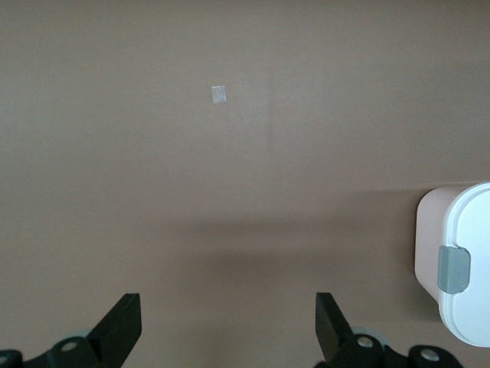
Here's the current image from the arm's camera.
Operator: Estimate where the lid is relative to the camera in 3D, returning x, y, z in cm with axes x right, y up, z backward.
Robot: (29.9, -12.8, -40.7)
Operator: Hey, could you tell me where the grey clip sits relative to the gripper camera? Give me x, y, z in cm, with the axes defined as x right, y up, z backward.
Robot: (28.6, -10.0, -40.5)
